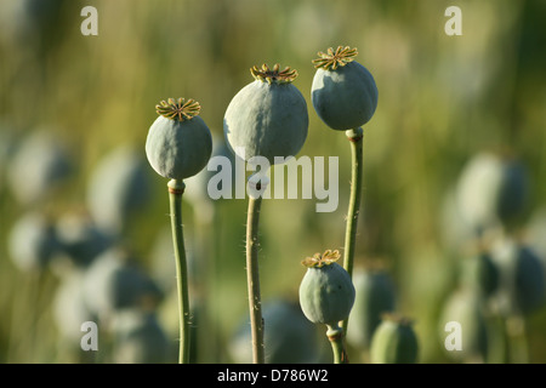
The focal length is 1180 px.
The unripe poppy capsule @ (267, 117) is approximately 4 centimeters in width.
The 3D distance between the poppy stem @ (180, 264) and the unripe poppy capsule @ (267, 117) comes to 8 centimeters.
